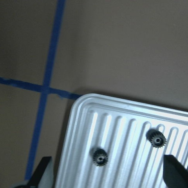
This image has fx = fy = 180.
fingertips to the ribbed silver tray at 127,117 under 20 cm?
yes
